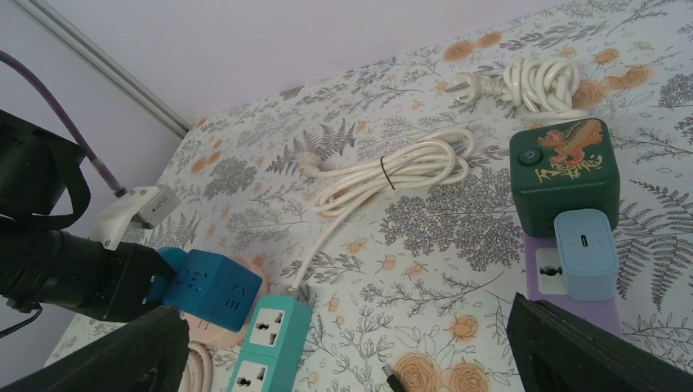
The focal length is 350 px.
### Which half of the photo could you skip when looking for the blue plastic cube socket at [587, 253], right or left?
Left

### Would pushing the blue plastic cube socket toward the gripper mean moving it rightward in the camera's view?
No

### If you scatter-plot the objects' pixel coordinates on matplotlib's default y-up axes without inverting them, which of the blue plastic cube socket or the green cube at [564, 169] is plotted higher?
The blue plastic cube socket

